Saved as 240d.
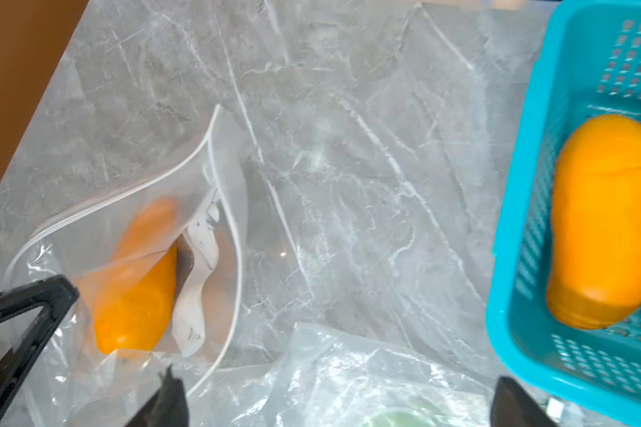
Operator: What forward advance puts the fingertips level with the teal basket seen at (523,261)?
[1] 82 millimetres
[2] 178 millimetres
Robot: [2] 178 millimetres
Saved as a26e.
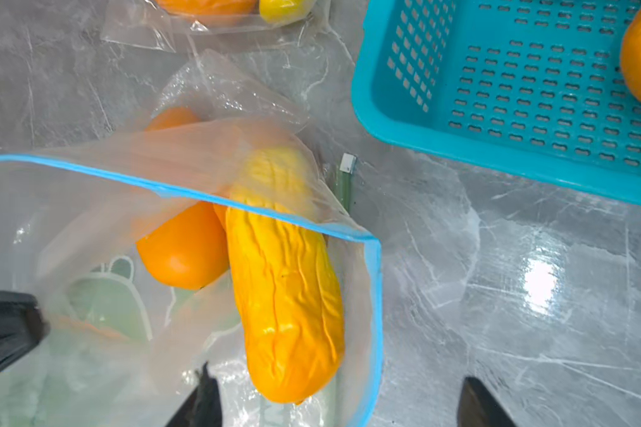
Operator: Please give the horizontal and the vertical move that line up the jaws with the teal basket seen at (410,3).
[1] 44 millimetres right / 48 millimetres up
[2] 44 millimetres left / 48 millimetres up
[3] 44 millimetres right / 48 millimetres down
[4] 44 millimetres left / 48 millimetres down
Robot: [1] 44 millimetres right / 48 millimetres up
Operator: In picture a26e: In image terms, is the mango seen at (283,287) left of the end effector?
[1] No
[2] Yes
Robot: [2] Yes
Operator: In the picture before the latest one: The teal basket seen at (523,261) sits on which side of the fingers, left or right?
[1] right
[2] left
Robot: [1] right
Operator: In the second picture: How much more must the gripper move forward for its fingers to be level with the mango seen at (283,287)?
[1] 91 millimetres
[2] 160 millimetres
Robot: [1] 91 millimetres
